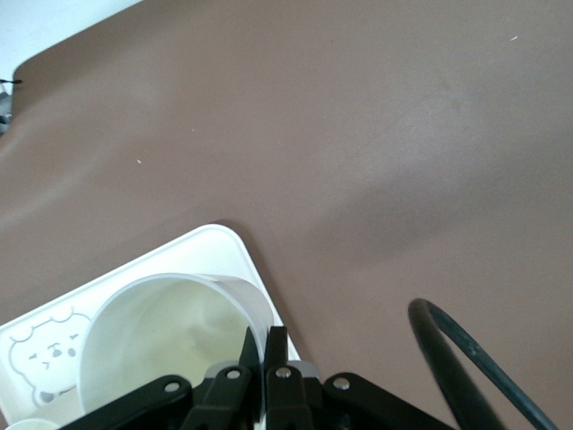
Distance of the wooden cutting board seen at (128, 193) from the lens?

Not in view

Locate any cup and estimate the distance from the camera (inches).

(152, 346), 6 inches

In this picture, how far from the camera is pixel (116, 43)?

14 inches

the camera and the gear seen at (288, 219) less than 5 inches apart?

Not in view

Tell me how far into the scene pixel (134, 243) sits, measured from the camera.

14 inches

